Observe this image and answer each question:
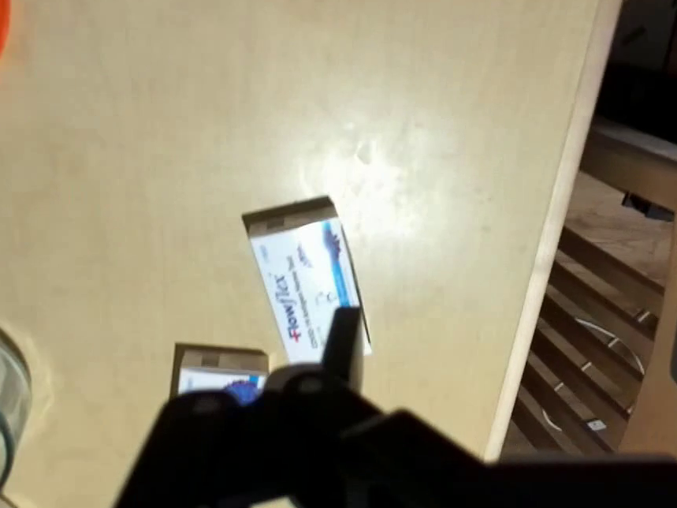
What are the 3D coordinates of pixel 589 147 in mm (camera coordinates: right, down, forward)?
(227, -97, 501)

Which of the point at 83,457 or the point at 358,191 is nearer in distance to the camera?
the point at 358,191

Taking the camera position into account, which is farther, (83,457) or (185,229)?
(83,457)

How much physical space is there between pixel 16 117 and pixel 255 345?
227 mm

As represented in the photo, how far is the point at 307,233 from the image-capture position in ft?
1.350

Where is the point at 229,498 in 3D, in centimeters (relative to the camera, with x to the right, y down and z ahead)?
(-2.0, 4.6, 11.1)

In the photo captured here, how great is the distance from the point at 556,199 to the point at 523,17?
0.144 meters

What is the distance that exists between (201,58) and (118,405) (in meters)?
0.283

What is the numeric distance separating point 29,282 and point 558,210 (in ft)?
1.321

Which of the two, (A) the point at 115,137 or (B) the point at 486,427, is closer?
(A) the point at 115,137

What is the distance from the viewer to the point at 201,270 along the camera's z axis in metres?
0.448

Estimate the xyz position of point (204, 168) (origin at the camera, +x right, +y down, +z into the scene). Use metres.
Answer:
(-0.092, -0.059, 0.416)

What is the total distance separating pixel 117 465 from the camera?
1.681ft

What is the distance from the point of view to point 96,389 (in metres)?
0.479

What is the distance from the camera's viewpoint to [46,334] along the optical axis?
45.6 cm

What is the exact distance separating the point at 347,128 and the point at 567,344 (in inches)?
14.80

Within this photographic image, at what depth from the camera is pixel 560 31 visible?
40.3 centimetres

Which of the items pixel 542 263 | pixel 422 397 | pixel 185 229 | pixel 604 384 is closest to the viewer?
pixel 185 229

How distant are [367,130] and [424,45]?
0.070 metres

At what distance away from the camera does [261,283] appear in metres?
0.458

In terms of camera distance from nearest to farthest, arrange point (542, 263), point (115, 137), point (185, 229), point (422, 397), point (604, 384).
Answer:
point (115, 137)
point (185, 229)
point (542, 263)
point (422, 397)
point (604, 384)

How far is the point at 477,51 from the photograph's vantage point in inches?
15.85

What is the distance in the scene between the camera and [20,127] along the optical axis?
39.4cm
